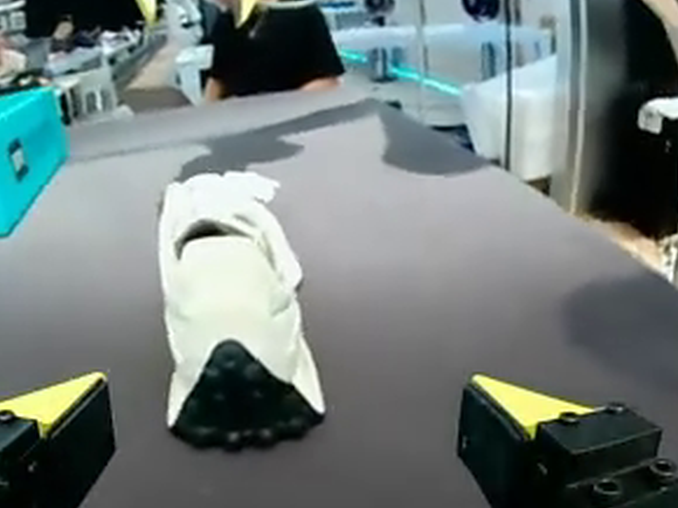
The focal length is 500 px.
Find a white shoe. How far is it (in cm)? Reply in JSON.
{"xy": [244, 385], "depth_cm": 23.2}
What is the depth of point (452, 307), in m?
0.36
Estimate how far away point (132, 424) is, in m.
0.27
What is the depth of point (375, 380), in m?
0.30
